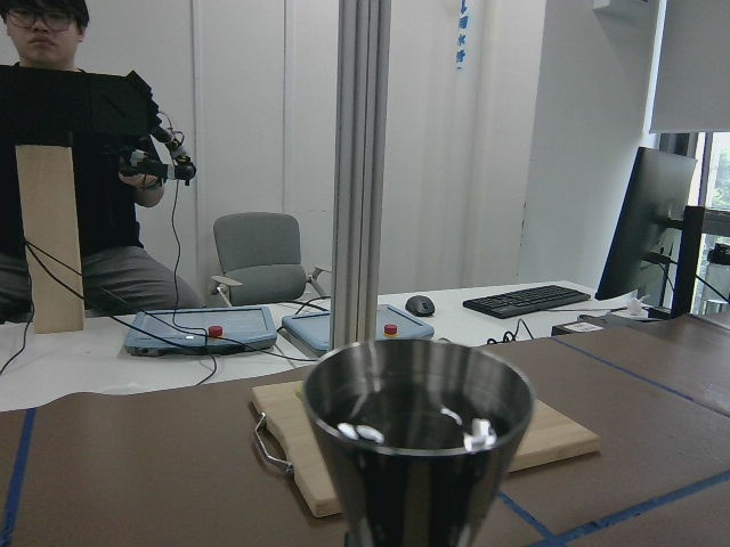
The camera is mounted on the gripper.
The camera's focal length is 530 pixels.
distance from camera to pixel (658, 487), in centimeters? 52.1
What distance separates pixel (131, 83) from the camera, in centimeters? 110.3
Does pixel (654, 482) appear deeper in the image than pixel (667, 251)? no
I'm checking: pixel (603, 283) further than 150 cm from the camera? no
